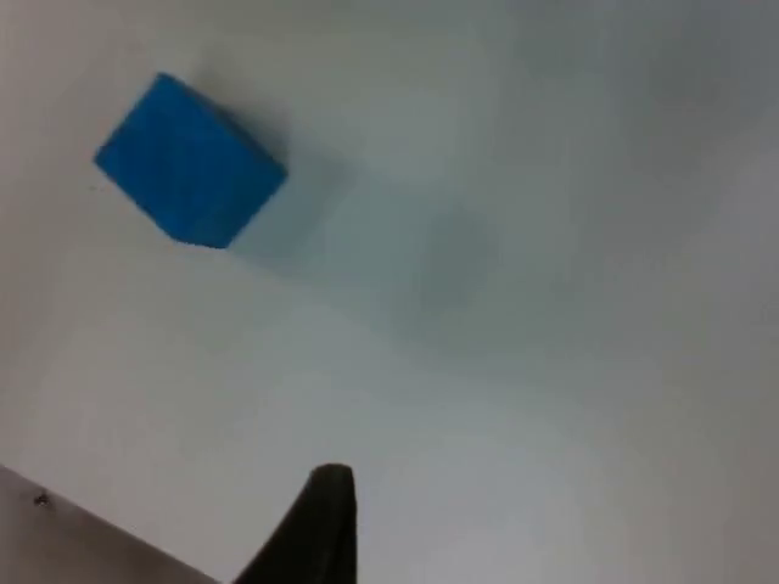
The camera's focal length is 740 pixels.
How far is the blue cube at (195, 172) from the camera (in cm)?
30.6
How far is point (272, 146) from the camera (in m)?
0.345
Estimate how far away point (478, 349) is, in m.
0.326
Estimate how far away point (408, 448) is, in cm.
33.2
